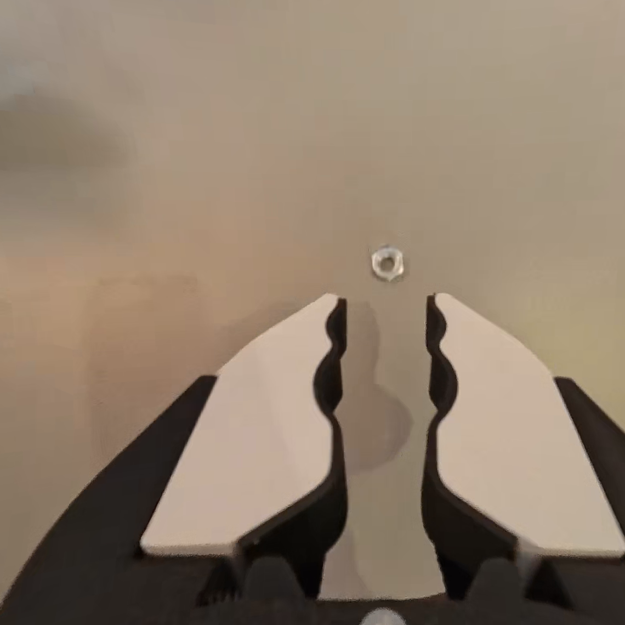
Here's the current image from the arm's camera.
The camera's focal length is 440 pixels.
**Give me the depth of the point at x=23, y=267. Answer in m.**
About 0.221 m.

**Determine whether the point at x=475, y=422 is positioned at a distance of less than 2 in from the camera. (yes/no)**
No.

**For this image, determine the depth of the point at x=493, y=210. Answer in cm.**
About 19.1 cm.

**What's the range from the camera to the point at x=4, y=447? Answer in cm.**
About 21.8 cm.

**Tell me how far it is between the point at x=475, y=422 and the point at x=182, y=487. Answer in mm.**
About 51 mm.

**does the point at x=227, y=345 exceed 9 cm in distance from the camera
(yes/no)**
Yes.

